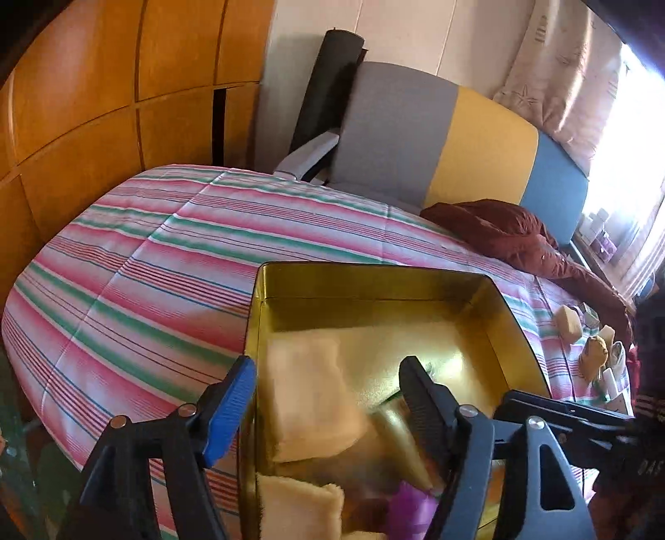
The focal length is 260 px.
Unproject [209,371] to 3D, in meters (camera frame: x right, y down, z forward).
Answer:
(-0.103, 0.071, 0.200)

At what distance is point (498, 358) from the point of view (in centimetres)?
24.8

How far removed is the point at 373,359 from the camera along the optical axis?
0.774 ft

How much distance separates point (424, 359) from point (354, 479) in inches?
5.43

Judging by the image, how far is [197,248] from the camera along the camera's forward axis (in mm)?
298

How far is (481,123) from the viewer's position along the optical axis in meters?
0.654

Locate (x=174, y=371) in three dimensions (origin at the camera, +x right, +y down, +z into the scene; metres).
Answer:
(-0.135, 0.072, 0.191)

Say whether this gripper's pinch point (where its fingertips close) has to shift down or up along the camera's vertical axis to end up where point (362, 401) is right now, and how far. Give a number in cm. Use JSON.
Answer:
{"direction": "down", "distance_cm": 6.1}

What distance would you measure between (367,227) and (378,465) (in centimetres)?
32.5

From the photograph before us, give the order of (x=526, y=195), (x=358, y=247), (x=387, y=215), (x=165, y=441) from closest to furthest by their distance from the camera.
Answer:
(x=165, y=441)
(x=358, y=247)
(x=387, y=215)
(x=526, y=195)

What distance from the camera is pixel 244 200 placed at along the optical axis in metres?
0.387

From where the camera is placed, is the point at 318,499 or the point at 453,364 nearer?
the point at 318,499

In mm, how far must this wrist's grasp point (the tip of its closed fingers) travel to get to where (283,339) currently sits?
113

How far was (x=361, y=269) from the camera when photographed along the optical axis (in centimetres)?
25.2

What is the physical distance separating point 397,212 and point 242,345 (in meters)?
0.353

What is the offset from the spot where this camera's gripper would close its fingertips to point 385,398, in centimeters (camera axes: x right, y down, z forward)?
(5.2, 6.2, 8.0)

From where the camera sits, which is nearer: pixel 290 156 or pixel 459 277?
pixel 459 277

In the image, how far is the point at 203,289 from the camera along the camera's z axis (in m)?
0.258

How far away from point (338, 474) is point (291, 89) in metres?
1.368

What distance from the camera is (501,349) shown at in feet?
0.804

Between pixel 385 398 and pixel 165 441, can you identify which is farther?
pixel 385 398

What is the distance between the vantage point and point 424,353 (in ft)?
0.812

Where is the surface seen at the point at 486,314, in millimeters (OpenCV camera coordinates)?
(200, 30, 274)

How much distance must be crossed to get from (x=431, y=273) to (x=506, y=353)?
0.133 m

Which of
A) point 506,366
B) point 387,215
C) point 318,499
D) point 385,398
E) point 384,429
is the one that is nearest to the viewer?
point 318,499

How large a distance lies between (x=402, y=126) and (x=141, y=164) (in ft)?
2.840

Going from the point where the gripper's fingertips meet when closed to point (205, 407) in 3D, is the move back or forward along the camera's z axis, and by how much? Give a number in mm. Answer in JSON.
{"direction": "back", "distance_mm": 54}
